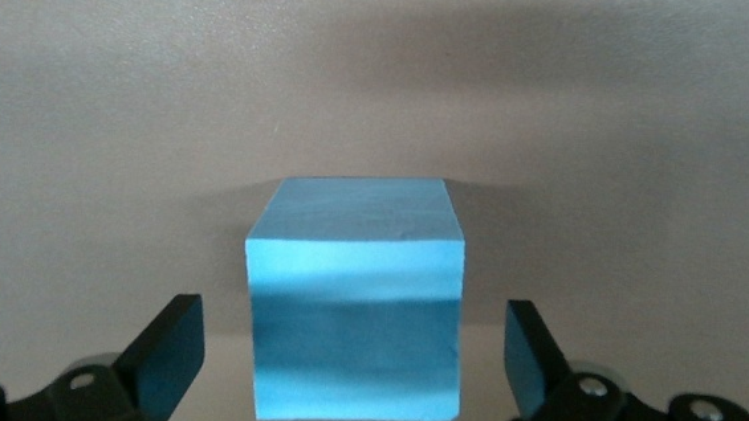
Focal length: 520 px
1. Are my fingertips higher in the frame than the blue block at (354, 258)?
no
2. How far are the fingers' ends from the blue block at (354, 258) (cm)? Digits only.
5.1
